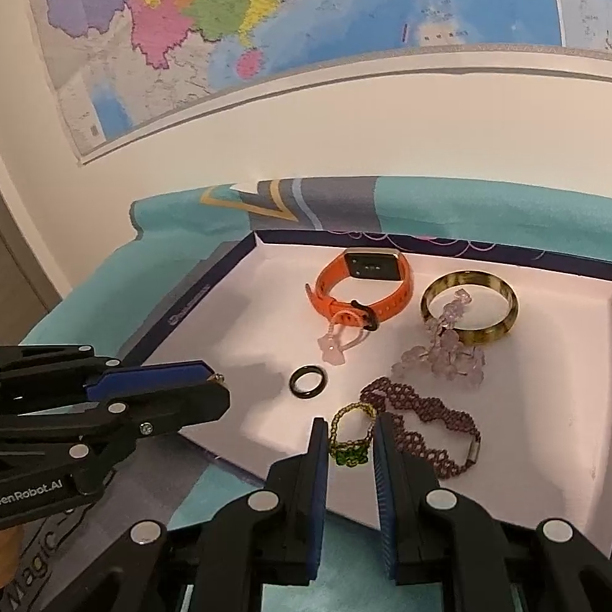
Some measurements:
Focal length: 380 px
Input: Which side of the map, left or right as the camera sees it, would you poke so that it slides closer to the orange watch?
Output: left
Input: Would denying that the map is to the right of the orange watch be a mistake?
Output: no
